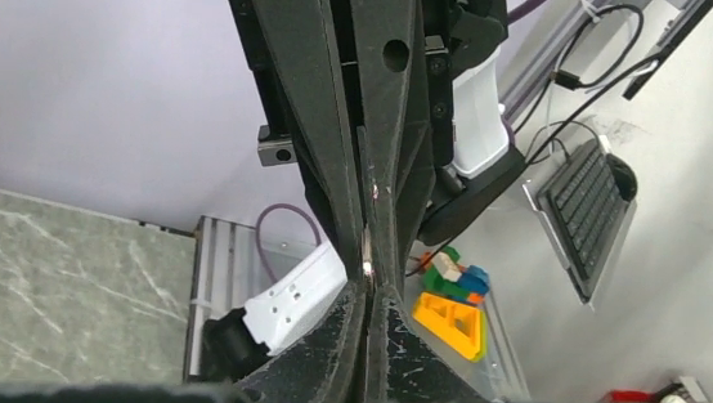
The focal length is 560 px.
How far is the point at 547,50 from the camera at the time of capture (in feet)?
2.307

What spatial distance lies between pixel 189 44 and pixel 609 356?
5.408 feet

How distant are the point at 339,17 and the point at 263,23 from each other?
0.022 m

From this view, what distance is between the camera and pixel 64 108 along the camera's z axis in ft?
2.366

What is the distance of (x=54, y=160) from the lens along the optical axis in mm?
771

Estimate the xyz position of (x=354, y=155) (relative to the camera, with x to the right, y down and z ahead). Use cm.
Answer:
(0.0, -1.4, 16.9)

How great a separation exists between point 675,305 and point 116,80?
159.7cm

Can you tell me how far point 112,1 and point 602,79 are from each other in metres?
0.540

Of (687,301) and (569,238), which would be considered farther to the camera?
(687,301)

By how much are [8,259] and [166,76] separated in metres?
0.288

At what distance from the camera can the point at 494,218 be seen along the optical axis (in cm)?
120.4

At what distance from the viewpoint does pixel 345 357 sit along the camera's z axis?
9.2 centimetres

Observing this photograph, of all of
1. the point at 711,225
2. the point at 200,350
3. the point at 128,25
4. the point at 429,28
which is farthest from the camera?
the point at 711,225

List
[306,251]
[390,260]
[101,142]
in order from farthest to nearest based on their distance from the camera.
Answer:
[306,251] → [101,142] → [390,260]

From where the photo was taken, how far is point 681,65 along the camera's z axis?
3.207ft

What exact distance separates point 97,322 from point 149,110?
27.2 cm

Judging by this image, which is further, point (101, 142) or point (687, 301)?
point (687, 301)

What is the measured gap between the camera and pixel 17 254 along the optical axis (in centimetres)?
69.7

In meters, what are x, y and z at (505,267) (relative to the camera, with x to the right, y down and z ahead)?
(0.369, 0.162, 1.345)

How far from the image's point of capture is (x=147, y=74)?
70.2 centimetres

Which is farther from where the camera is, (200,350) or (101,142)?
(101,142)

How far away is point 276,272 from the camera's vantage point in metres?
0.874

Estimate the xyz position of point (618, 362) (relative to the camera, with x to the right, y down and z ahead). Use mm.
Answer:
(890, 546, 1797)
